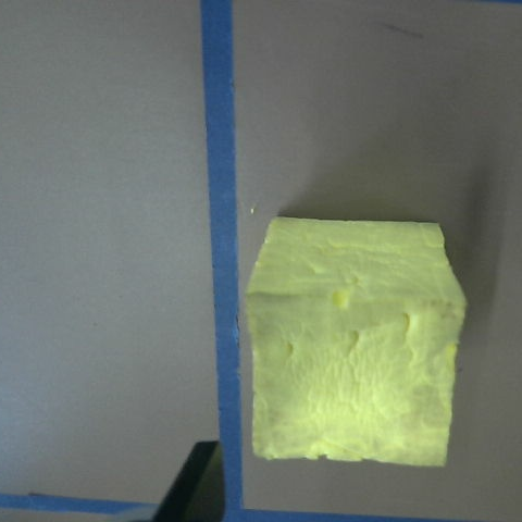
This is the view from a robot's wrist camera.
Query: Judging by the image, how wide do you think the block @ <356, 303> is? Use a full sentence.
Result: To fit around the block @ <356, 303>, the fingers should spread 0.056 meters.
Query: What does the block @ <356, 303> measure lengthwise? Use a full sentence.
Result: At full length, the block @ <356, 303> measures close to 0.081 meters.
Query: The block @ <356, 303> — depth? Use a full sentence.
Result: The block @ <356, 303> lies at roughly 0.134 meters from the camera.
